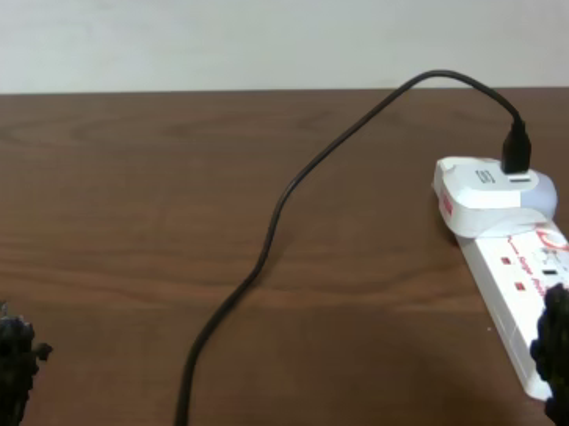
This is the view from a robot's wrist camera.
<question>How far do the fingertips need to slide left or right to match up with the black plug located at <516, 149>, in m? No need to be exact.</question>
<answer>That's 0.16 m right.</answer>
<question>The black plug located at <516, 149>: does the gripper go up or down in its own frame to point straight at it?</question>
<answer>In gripper coordinates, the vertical direction toward the black plug located at <516, 149> is down.</answer>
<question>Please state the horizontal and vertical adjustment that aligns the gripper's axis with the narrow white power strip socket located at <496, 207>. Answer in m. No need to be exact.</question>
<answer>The in-plane displacement from the gripper axis to the narrow white power strip socket located at <496, 207> amounts to 0.14 m right and 0.09 m down.</answer>
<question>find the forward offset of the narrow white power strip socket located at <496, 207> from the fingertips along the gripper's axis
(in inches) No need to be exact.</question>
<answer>The narrow white power strip socket located at <496, 207>: 8 in.</answer>
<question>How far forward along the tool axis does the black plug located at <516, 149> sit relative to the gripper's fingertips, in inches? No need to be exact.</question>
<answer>About 9 in along the axis.</answer>
